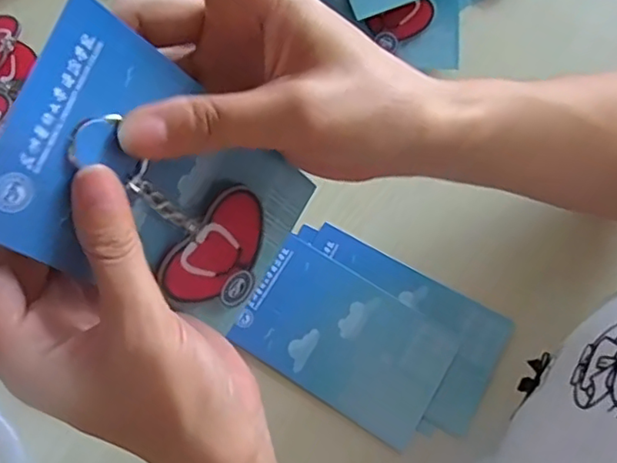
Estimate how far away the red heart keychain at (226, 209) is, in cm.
22.2
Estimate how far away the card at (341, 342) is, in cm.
37.7
